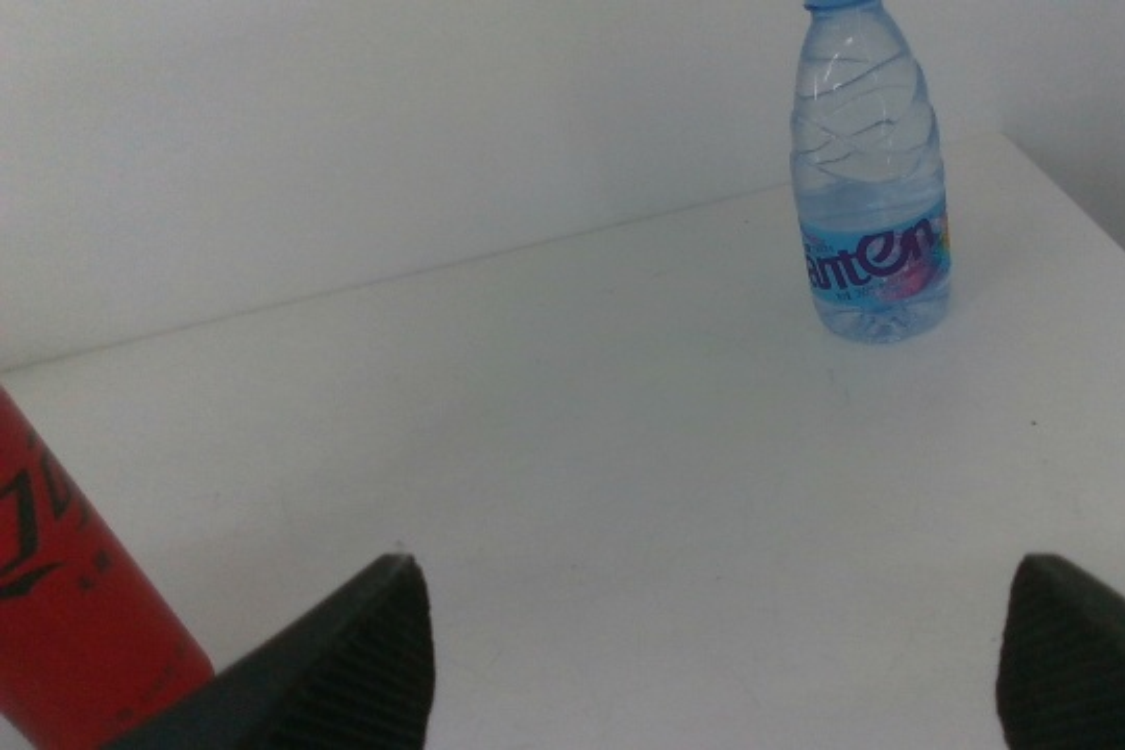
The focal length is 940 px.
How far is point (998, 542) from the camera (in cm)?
32.0
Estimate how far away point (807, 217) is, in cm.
41.9
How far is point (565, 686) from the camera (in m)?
0.31
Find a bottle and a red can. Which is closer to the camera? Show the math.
Bottle: pixel (867, 167), depth ≈ 39.2 cm
Red can: pixel (105, 659), depth ≈ 27.4 cm
Depths: 27.4 < 39.2
Closer to the camera: red can
